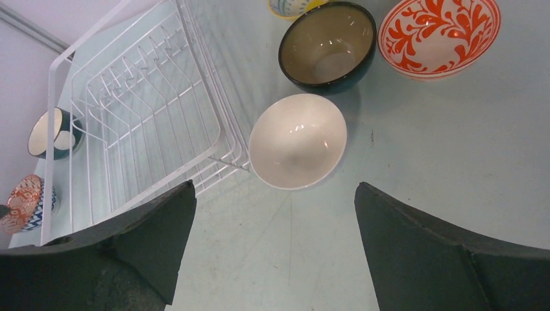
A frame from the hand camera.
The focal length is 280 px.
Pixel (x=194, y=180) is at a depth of 45 cm.
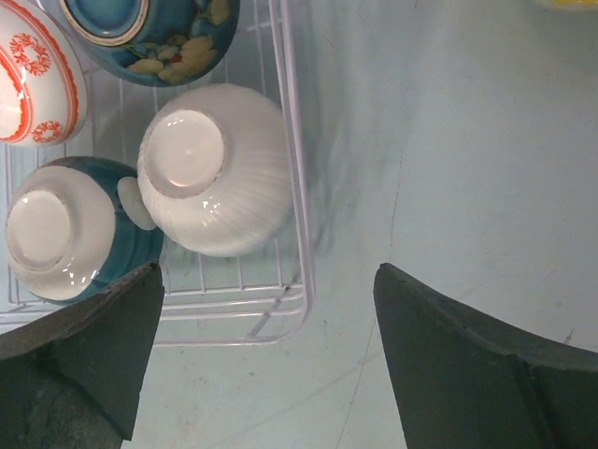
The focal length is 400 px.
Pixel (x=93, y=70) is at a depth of 35 cm.
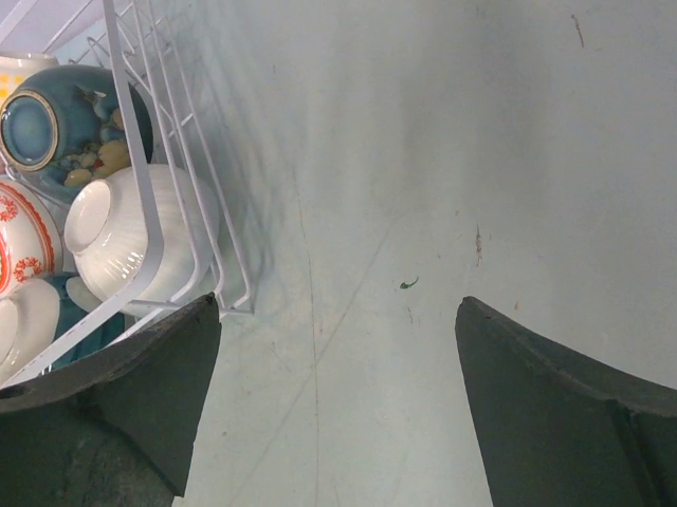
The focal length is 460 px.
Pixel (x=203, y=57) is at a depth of 47 cm.
